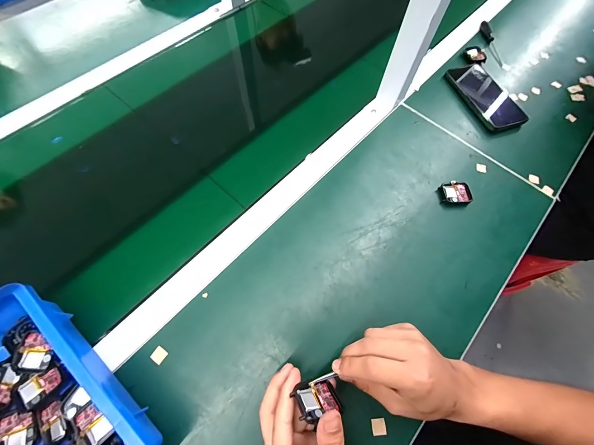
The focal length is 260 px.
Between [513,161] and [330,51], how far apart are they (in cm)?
152.1

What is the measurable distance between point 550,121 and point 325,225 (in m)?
0.49

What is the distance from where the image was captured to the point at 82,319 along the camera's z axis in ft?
1.07

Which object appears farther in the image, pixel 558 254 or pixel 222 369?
pixel 558 254

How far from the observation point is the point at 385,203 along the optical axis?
403 mm

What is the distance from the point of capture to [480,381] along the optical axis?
276 mm

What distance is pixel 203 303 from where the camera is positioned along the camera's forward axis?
0.34 meters

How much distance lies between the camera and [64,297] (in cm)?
33.5

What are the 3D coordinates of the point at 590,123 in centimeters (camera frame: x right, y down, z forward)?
(56.4, -19.1, 49.4)

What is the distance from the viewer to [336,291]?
348 millimetres

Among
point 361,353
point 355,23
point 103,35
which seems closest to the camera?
point 361,353

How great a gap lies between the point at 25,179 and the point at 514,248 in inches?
60.50

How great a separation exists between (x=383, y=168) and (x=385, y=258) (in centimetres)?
15.6

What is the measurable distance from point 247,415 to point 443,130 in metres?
0.53

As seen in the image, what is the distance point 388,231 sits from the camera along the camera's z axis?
1.260 feet

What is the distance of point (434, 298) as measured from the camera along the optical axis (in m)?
0.35

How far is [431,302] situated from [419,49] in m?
0.36

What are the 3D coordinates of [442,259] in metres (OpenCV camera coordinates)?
(0.211, 0.054, 0.373)

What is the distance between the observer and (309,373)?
312mm

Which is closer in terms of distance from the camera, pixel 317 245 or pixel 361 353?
pixel 361 353

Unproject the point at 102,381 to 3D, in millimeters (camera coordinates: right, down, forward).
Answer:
(-199, 163, 263)

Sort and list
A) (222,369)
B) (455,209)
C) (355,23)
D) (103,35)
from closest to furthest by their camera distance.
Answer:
(222,369) < (455,209) < (103,35) < (355,23)

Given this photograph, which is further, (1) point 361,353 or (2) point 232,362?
(2) point 232,362
